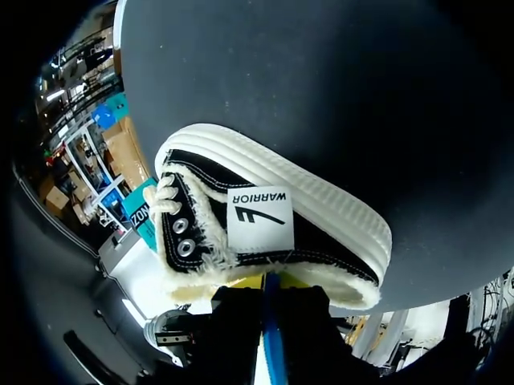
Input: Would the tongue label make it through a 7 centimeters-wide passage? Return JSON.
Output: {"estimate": true}
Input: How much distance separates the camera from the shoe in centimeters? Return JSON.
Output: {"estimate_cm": 8}
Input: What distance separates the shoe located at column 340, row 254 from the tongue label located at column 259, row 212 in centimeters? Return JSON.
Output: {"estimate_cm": 5}
